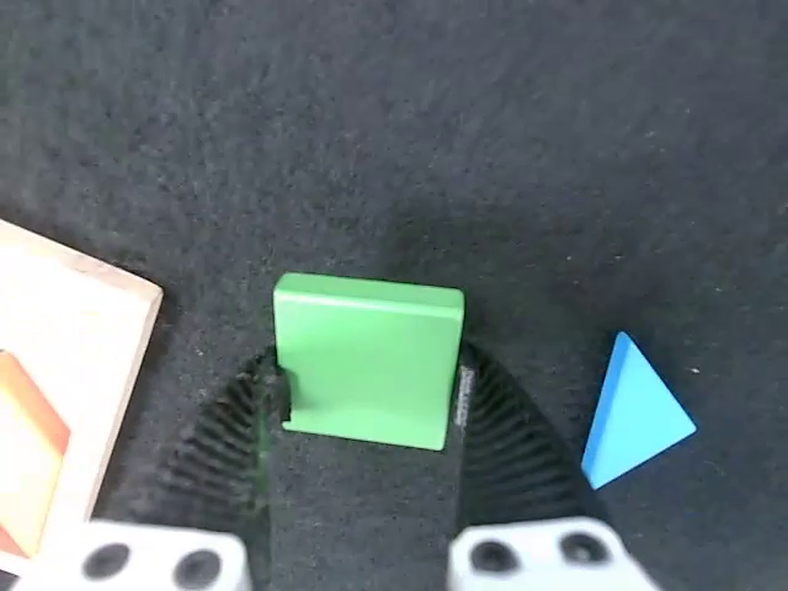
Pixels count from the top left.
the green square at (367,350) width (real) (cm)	3.9
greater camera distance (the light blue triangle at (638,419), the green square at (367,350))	light blue triangle
